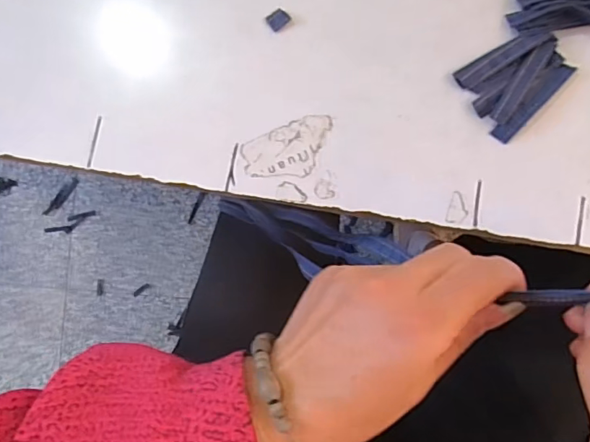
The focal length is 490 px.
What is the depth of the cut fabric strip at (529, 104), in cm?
28.4
